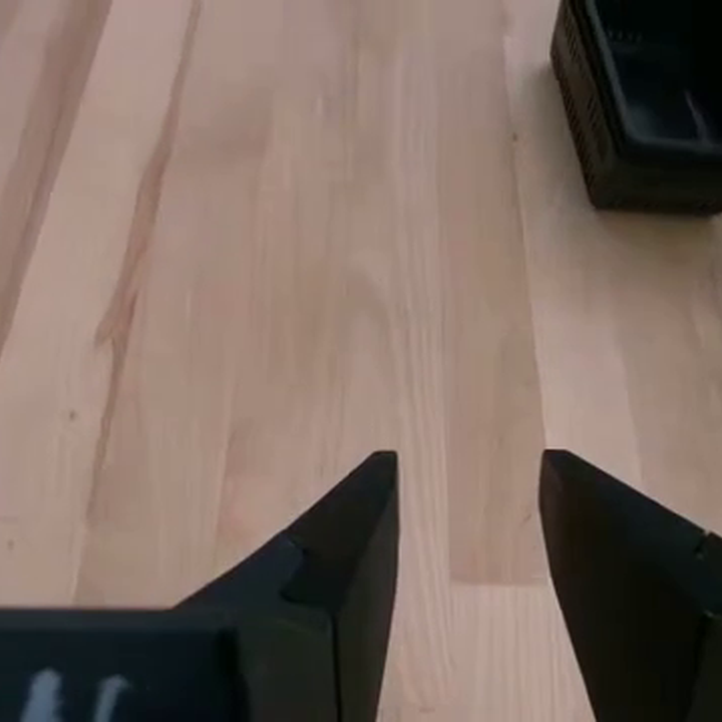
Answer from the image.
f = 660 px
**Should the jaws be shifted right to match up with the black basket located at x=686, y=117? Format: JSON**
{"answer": true}

